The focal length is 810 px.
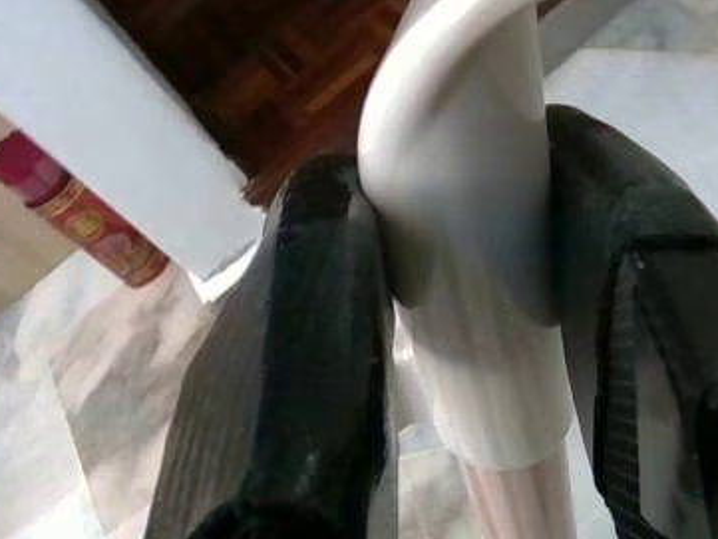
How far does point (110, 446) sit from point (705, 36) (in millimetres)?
924

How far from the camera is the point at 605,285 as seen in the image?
6.9cm

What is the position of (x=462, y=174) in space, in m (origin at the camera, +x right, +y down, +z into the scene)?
(0.010, -0.009, 0.075)

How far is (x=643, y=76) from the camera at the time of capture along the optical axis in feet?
3.199

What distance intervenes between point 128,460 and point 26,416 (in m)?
0.239

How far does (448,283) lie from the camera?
87 millimetres

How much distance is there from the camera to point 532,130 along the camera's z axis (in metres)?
0.077

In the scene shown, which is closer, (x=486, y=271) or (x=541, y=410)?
(x=486, y=271)

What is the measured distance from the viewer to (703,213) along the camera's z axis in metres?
0.071

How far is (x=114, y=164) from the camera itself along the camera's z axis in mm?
865

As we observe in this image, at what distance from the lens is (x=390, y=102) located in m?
0.073

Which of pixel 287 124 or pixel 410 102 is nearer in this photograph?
pixel 410 102

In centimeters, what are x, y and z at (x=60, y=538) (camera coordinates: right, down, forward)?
(-36.8, 32.9, 103.8)

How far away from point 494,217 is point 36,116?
811mm

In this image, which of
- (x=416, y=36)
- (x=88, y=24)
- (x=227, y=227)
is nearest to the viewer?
(x=416, y=36)

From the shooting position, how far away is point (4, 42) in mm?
746

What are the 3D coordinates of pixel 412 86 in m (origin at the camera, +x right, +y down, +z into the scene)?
(0.005, -0.016, 0.070)

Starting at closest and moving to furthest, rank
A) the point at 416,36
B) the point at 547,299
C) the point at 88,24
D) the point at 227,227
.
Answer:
the point at 416,36 → the point at 547,299 → the point at 88,24 → the point at 227,227

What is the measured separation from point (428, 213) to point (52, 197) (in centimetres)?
110.6

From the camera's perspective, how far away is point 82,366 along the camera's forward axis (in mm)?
1201

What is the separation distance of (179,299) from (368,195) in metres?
1.128

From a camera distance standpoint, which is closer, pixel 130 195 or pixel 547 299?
pixel 547 299

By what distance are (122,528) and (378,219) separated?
1012mm
